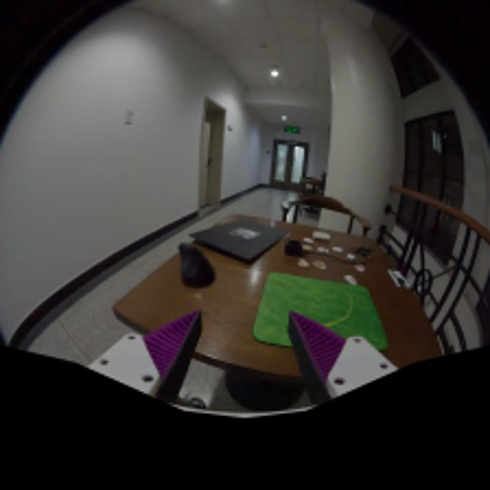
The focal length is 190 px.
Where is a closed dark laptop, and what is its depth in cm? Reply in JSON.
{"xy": [237, 239], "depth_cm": 58.5}
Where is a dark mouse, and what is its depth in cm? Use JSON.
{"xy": [195, 265], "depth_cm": 38.2}
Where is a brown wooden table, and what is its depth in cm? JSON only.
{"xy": [219, 302], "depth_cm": 34.6}
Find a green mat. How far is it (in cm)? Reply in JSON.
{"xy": [322, 309], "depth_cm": 34.1}
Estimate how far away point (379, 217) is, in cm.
135.1
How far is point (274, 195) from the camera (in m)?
5.555
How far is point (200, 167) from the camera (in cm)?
287.0
